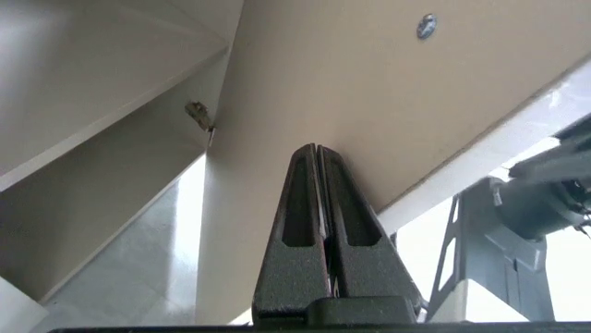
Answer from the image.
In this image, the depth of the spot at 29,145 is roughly 26.0 cm.
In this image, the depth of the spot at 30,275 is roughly 41.8 cm.
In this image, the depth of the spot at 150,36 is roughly 39.5 cm.
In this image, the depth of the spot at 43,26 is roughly 33.5 cm.
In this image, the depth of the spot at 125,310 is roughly 55.6 cm.
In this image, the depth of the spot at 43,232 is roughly 45.1 cm.
